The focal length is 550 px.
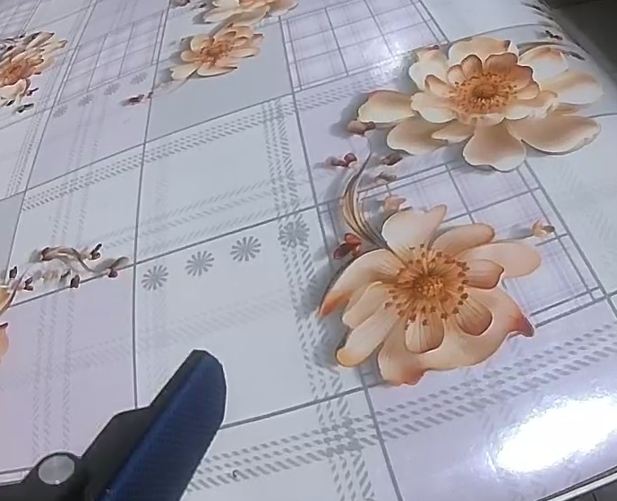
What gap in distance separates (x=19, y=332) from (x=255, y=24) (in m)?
0.273

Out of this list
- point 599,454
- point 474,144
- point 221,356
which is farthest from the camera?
point 474,144

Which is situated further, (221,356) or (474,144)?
(474,144)

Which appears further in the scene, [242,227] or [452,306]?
[242,227]

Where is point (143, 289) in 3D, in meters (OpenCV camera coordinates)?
(-0.083, 0.020, 0.266)

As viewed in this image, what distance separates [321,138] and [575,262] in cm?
15.1

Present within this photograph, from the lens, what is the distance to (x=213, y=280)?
25.7cm

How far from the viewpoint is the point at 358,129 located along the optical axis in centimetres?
29.1

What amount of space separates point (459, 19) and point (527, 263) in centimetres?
19.6

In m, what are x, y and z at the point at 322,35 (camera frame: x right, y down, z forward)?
(0.006, -0.146, 0.360)

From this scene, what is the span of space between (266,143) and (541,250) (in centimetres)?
16.2

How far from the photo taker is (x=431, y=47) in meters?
0.317

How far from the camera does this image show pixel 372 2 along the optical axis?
1.223 feet

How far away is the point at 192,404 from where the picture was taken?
0.104m

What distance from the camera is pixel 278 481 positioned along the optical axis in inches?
7.57

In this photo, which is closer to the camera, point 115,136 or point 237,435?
point 237,435

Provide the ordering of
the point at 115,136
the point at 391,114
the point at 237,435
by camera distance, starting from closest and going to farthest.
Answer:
the point at 237,435 < the point at 391,114 < the point at 115,136

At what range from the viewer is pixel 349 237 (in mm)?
250

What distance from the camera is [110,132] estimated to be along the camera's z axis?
0.358 m

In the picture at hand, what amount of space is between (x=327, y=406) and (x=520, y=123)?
6.61 inches

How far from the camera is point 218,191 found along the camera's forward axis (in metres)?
0.292

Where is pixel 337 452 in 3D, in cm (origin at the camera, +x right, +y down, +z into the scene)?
(0.8, 7.4, 19.3)

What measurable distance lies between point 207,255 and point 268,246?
3.2 centimetres
